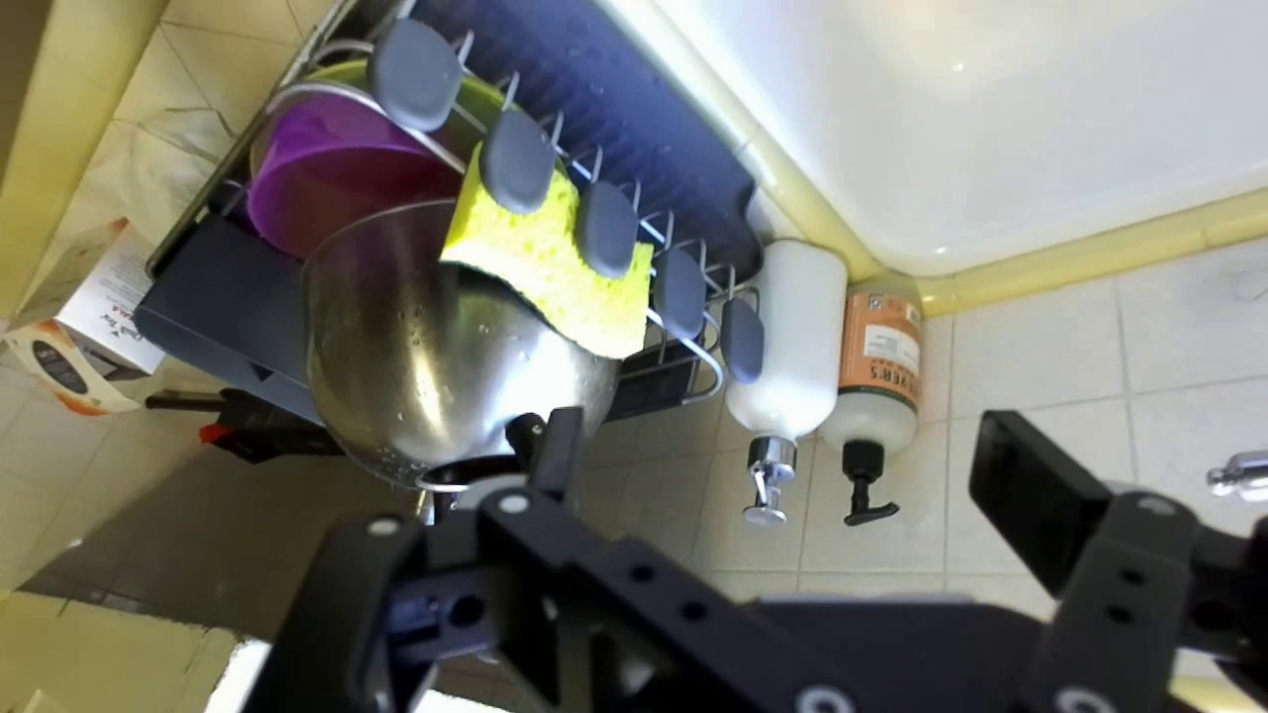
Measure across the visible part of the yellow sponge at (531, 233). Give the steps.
Actual size ≈ 11.3 cm
Edges: (462, 191), (646, 305)
Size in the image = √((646 - 462)² + (305 - 191)²) = 216 px
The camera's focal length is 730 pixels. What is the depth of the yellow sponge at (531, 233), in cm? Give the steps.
Depth = focal length · actual size / size in the image = 730 · 11.3 / 216 = 38.2 cm
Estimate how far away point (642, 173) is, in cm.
47.1
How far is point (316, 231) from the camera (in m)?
0.430
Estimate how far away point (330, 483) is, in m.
1.330
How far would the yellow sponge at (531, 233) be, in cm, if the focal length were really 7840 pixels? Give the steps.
Depth = focal length · actual size / size in the image = 7840 · 11.3 / 216 = 410.1 cm
